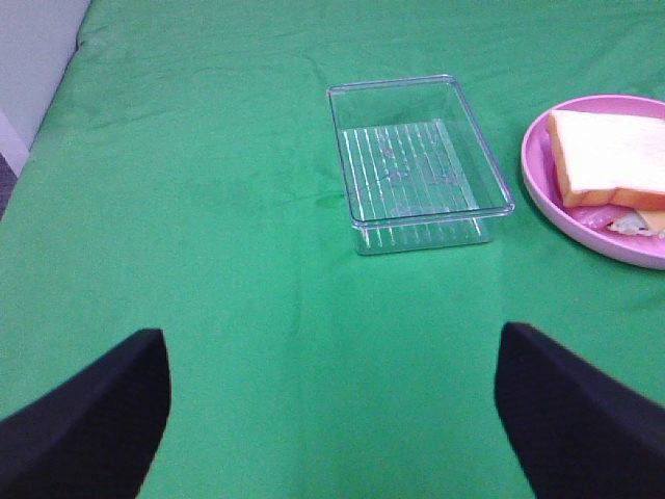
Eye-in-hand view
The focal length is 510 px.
Q: From the wrist camera, does the plate at (638, 250) show up left or right of the gripper? Reply in plain English.
A: The plate at (638, 250)? right.
Q: teleop check: sideways distance from claw to the slice at (608, 155)? Reply in plain English.
A: Roughly 24.3 centimetres right.
Q: What's the range from the camera to the plate at (638, 250)? Reply in plain English.
A: 40.9 centimetres or so.
Q: remaining fingertip advance to the slice at (608, 155)? Reply in plain English.
A: Close to 33.2 centimetres.
